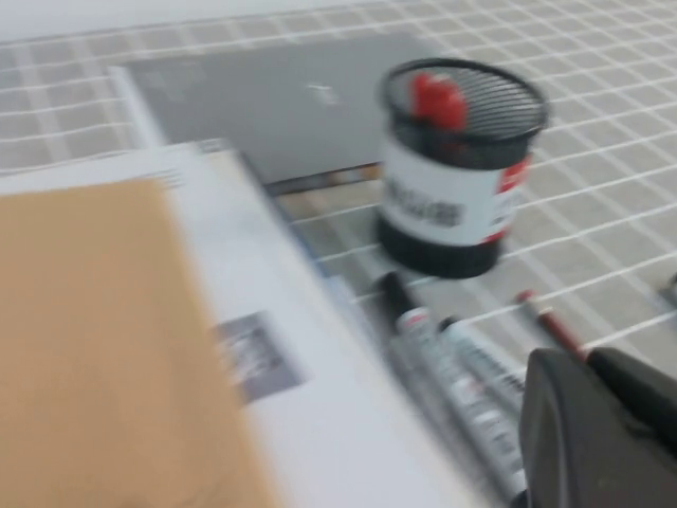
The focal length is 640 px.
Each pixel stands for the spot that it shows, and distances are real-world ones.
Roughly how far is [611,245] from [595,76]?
257 millimetres

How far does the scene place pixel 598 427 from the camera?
9.1 centimetres

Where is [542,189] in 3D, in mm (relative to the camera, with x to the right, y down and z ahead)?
(149, -52, 457)

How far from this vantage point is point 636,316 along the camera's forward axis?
365 millimetres

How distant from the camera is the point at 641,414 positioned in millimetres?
95

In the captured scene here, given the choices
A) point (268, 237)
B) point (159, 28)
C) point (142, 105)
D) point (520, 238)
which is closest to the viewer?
point (268, 237)

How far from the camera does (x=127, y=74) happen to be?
1.762ft

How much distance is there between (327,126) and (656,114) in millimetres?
288

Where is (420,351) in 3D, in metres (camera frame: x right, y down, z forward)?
(0.044, 0.044, 0.317)

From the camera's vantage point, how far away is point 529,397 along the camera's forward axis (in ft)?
0.374

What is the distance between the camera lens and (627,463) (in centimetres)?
8.2

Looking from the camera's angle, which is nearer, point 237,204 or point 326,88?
point 237,204

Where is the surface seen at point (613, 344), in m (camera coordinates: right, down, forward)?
(0.151, 0.044, 0.348)

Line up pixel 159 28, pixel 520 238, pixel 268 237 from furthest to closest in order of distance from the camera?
pixel 159 28 → pixel 520 238 → pixel 268 237

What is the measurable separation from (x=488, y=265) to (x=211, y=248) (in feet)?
0.546

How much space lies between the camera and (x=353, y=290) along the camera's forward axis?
0.366m

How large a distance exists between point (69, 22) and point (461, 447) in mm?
518

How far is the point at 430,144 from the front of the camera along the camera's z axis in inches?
12.72

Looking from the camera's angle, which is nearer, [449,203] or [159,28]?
[449,203]

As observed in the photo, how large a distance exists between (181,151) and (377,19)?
1.220 feet

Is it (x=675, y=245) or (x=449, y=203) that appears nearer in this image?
(x=449, y=203)

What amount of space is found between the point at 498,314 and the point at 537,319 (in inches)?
0.83

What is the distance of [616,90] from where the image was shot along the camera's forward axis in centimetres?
58.2
